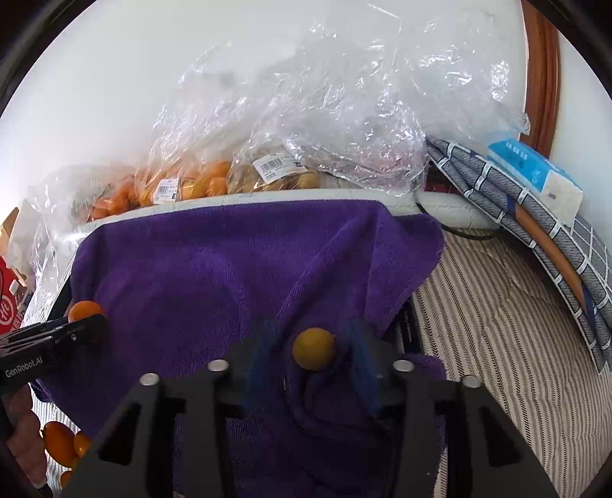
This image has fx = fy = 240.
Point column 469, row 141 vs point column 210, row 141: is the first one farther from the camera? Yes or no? no
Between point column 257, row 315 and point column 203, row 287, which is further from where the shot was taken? point column 203, row 287
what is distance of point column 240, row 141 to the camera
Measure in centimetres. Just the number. 27.3
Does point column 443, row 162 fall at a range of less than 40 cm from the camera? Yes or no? yes
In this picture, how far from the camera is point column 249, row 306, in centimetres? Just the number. 15.4
